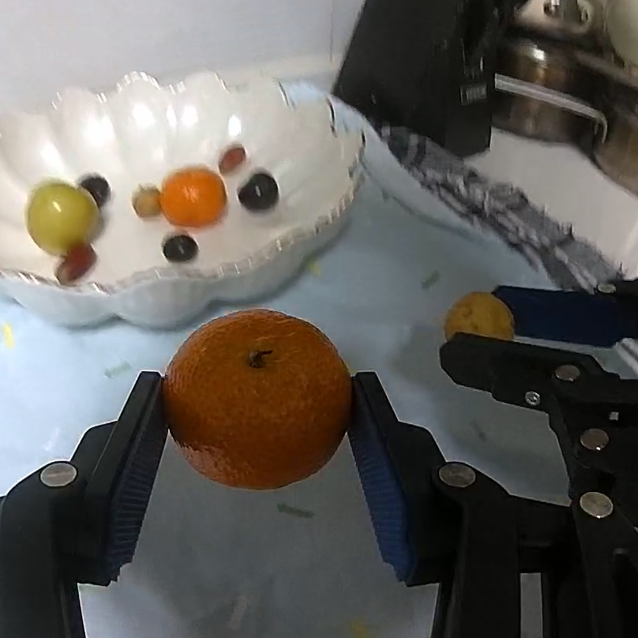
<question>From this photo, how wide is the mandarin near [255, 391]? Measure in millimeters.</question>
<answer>Around 42 millimeters across.</answer>
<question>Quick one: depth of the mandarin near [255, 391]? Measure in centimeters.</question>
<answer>About 9.8 centimeters.</answer>
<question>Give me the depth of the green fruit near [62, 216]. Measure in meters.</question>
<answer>Looks like 0.280 meters.</answer>
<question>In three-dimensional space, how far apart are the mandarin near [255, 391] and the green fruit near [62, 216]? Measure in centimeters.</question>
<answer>About 22.3 centimeters.</answer>
